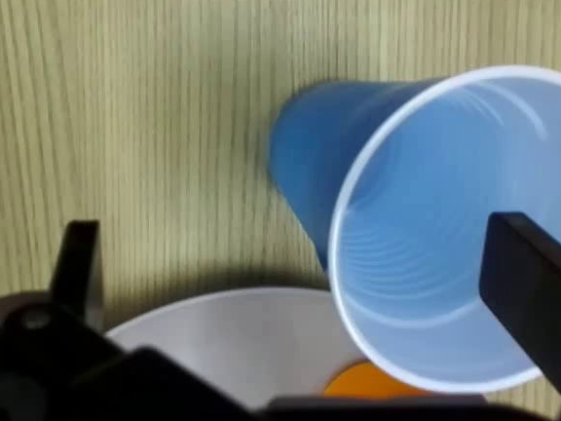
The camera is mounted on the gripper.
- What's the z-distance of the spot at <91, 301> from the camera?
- 12.9 cm, roughly.
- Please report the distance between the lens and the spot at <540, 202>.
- 25.1 cm or so.
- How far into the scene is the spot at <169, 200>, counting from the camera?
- Depth: 29.7 cm.
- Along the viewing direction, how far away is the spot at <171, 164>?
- Its depth is about 29.3 cm.
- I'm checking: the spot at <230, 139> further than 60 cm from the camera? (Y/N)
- N.
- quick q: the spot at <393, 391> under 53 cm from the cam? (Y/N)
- Y.
